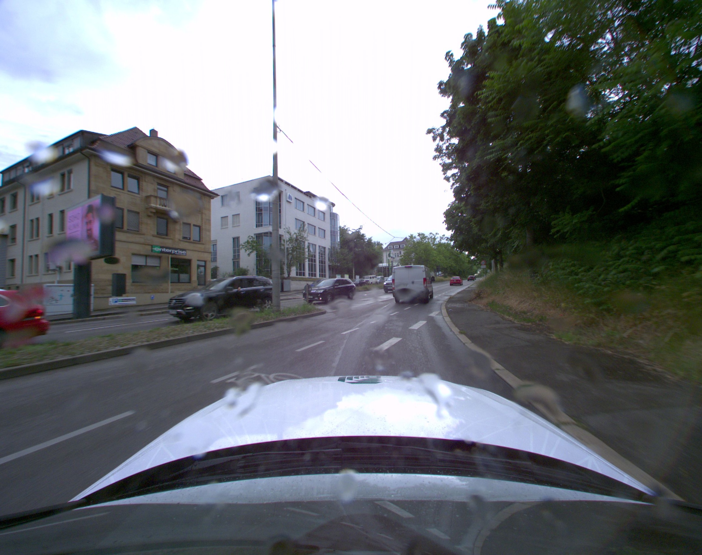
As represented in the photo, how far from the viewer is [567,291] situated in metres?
6.87

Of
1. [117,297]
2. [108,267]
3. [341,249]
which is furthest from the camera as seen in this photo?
[341,249]

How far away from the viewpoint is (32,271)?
24.1m

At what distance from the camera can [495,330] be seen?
22.8 feet

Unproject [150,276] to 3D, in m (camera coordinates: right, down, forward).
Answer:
(-18.47, 0.06, 23.61)

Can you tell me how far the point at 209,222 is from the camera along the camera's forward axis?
2906 centimetres

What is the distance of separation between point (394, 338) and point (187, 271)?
30639 mm

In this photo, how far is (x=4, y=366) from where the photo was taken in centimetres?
435

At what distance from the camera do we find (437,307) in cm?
1295

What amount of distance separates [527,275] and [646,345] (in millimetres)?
5602

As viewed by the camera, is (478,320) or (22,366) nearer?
(22,366)

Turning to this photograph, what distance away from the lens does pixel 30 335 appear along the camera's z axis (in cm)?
633

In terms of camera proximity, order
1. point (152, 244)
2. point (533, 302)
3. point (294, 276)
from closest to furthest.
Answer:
point (533, 302) → point (152, 244) → point (294, 276)

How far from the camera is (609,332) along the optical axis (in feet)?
17.0

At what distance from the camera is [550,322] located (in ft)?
23.9

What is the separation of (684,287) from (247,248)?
3670 centimetres

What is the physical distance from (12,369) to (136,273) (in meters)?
22.7

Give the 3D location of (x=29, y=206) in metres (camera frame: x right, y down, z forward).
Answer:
(-30.19, -6.29, 24.31)

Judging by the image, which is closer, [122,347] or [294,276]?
[122,347]

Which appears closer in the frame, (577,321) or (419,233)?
(577,321)

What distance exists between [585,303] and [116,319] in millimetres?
17116

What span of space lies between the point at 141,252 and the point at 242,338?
883 inches

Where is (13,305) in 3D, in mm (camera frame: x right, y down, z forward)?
(-7990, 681, 6121)
